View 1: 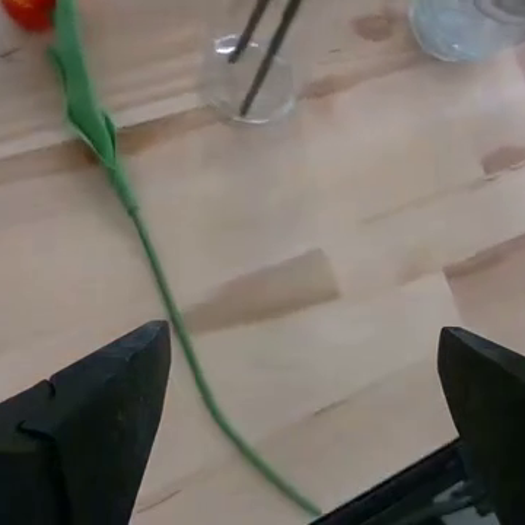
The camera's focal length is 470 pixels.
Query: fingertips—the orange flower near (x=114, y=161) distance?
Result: 0.169 metres
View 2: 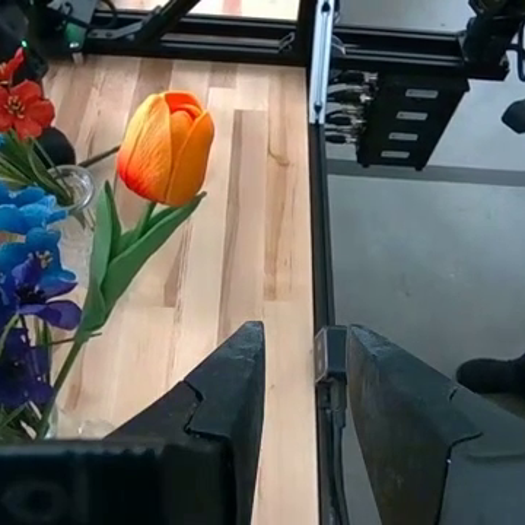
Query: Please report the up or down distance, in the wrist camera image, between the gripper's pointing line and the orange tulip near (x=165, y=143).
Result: 0.039 metres up
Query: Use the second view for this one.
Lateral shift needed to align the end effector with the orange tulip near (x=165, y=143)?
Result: 0.048 metres to the left
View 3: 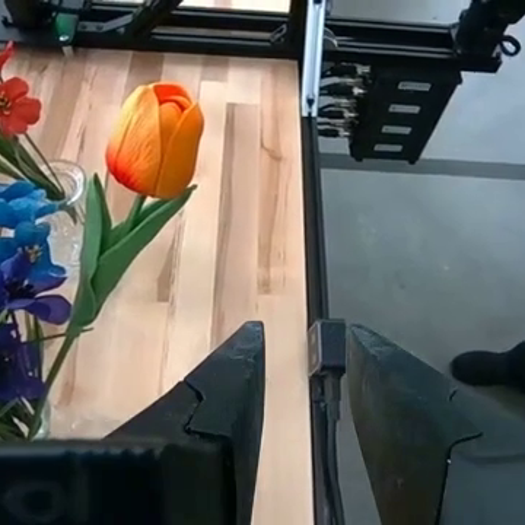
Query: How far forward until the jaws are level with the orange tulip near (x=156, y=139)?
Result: 0.078 metres
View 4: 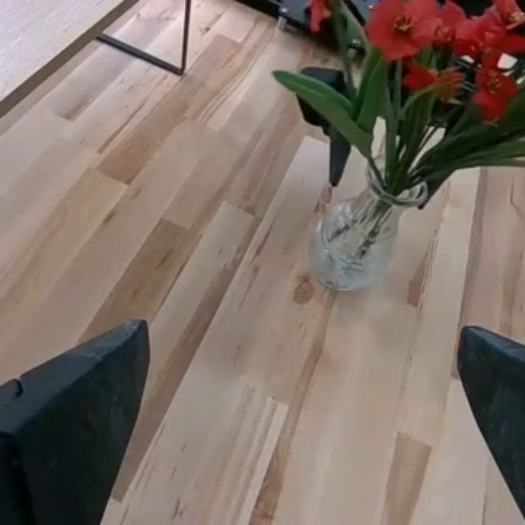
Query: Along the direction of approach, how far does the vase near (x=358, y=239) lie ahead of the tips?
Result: 0.311 metres
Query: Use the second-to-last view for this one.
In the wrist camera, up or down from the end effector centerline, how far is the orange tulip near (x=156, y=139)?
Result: 0.040 metres up
